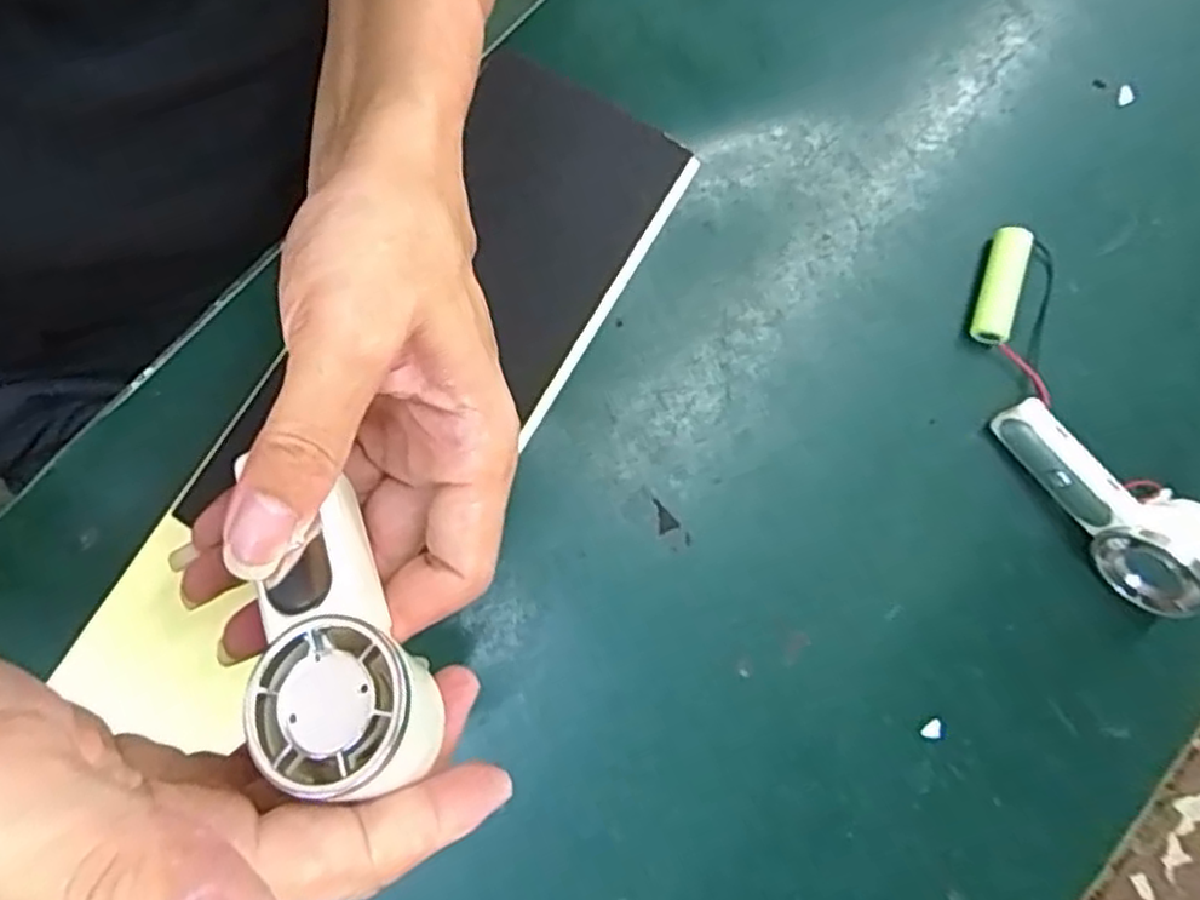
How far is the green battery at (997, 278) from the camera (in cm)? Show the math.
Edges: (1016, 226), (985, 346)
Real size ≈ 5.4 cm
Apparent size = √((1016 - 985)² + (346 - 226)²) = 124 px
Focal length ≈ 850 px
Depth = focal length · real size / apparent size = 850 · 5.4 / 124 = 37.0 cm
